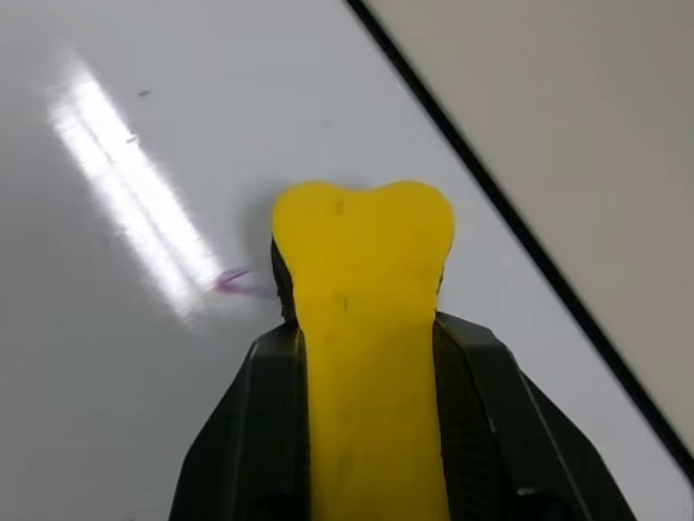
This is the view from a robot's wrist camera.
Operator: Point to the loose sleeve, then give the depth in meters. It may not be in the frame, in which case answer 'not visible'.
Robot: not visible
Operator: Do you see a short purple stroke anywhere?
Robot: Yes.
